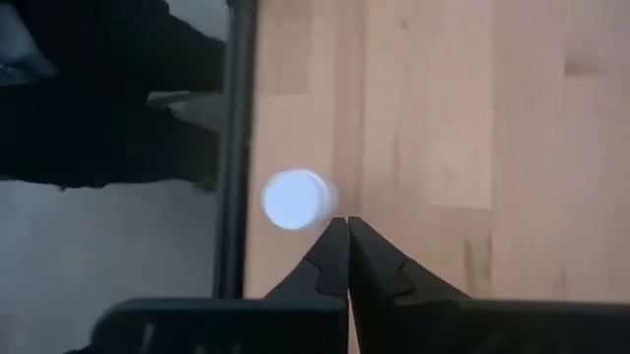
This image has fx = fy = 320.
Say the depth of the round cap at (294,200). 0.187 metres
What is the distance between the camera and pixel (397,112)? 0.246 metres
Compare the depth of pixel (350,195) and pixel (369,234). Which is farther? Pixel (350,195)
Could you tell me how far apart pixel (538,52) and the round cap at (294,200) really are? 0.203 metres
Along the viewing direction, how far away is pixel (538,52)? 0.224 metres
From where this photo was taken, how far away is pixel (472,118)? 0.233 metres
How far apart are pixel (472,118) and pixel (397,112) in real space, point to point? 0.054 metres
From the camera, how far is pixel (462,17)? 0.238 metres
